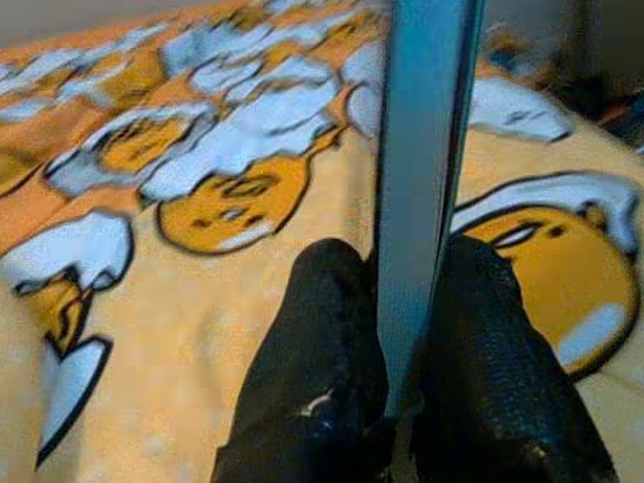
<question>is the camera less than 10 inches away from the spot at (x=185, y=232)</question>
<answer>No</answer>
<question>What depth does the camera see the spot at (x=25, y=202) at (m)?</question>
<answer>About 0.51 metres from the camera.</answer>
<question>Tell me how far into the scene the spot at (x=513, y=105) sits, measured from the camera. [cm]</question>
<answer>47 centimetres, roughly.</answer>
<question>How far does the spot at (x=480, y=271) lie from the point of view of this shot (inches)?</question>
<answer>It's roughly 3 inches from the lens.</answer>
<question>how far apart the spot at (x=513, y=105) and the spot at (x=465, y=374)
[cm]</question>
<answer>Approximately 45 centimetres.</answer>
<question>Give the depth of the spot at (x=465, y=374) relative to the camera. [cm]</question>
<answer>The spot at (x=465, y=374) sits about 6 centimetres away.</answer>
